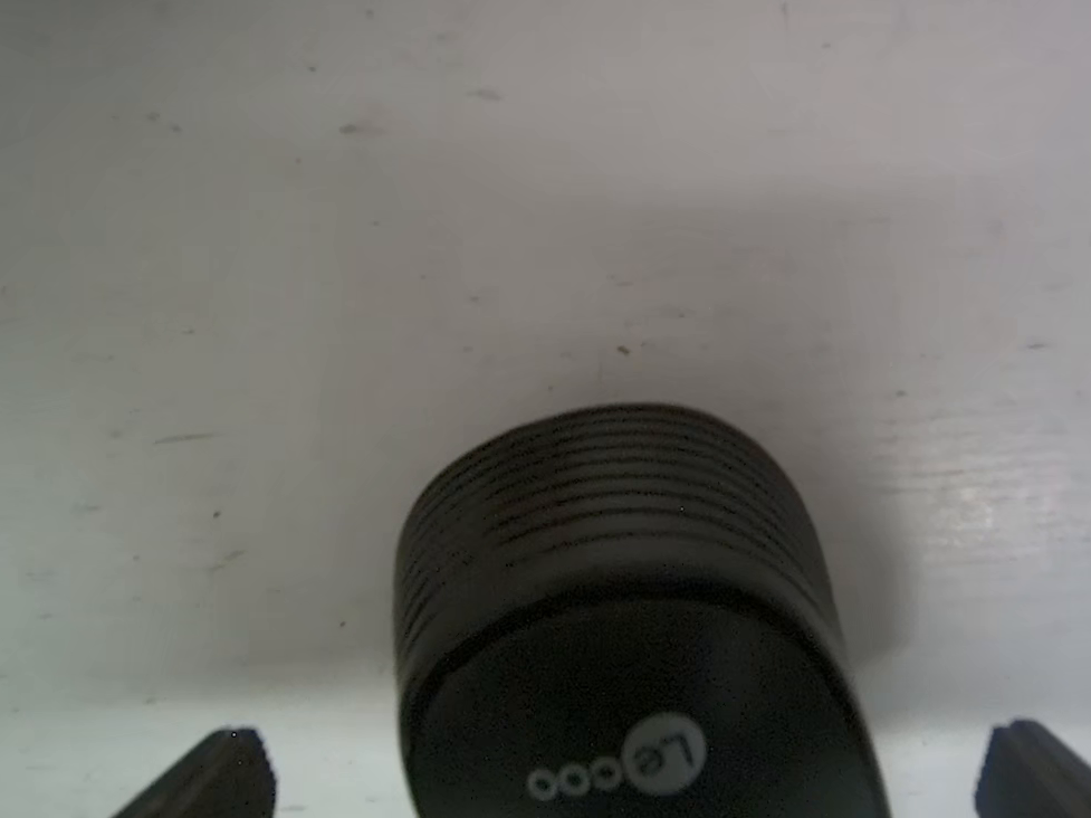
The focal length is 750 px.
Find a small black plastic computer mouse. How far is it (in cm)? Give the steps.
Location: (638, 751)
Endpoints: (412, 792), (845, 677)
Size in the image = √((845 - 412)² + (792 - 677)²) = 448 px
True size ≈ 5.3 cm
Distance = focal length · true size / size in the image = 750 · 5.3 / 448 = 8.9 cm
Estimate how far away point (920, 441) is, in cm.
10.5
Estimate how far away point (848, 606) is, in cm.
11.2
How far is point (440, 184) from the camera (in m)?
0.099
